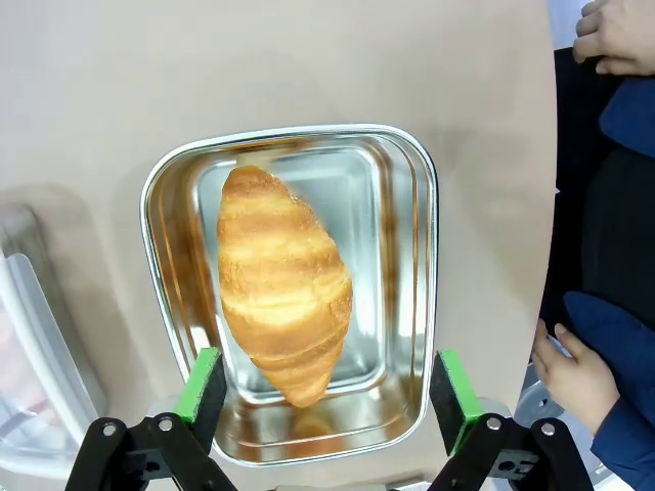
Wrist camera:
Question: Estimate the true distance between the bread at 281,281 and the open metal container at 430,257.
Answer: about 6.9 centimeters

Question: Guess how far the bread at 281,281 is from the lens.
Answer: about 16.7 centimeters

Question: Determine whether the spot at pixel 276,27 is located at a distance greater than 30 centimeters from the camera. (yes/no)
Answer: no

Question: Estimate depth: the open metal container at 430,257.
Answer: about 16.6 centimeters

Question: How far back from the lens is the spot at pixel 287,248?
Answer: about 16.8 centimeters

